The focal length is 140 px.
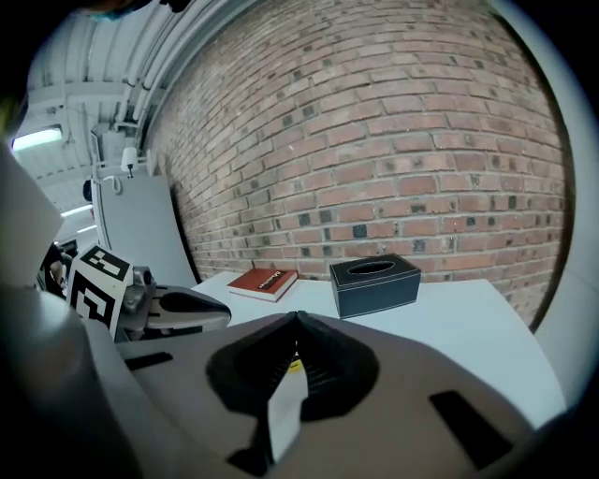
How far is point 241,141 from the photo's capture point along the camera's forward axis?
48.7cm

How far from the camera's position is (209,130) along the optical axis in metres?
0.547

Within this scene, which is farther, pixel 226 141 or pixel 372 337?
pixel 226 141

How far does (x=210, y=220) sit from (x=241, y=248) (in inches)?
11.02

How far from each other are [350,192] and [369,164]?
0.095 m

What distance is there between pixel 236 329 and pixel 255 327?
1.2 cm

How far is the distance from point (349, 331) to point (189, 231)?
1.174m

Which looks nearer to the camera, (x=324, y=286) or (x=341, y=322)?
(x=341, y=322)

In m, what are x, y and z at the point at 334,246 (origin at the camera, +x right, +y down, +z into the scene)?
(0.114, 0.021, 0.454)

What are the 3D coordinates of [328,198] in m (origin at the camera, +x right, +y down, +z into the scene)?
(0.089, -0.127, 0.417)

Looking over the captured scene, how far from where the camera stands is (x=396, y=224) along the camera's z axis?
1.156 feet

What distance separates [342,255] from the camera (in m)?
0.452

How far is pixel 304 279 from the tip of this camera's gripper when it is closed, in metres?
0.450

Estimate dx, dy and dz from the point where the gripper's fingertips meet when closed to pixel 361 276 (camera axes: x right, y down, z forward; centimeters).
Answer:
(14.6, 2.9, 19.2)

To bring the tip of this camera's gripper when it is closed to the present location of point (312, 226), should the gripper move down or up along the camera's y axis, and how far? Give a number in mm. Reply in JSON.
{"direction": "up", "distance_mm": 98}

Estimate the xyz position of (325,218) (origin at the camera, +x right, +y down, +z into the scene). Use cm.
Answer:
(8.1, -6.9, 44.2)

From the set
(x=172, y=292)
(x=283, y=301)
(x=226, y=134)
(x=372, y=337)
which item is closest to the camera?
(x=372, y=337)

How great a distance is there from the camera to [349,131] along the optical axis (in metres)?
0.330

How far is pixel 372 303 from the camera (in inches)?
11.20

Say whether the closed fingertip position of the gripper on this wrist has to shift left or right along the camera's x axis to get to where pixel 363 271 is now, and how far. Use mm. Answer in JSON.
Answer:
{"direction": "right", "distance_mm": 168}

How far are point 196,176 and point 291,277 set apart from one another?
2.617 ft

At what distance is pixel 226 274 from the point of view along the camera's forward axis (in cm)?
73.0

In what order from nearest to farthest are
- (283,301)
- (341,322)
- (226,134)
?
1. (341,322)
2. (283,301)
3. (226,134)

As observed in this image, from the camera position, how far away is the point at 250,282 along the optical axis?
1.687 feet

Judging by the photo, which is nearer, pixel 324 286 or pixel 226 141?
pixel 324 286

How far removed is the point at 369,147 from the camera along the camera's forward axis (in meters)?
0.324

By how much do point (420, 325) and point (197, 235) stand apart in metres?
1.145
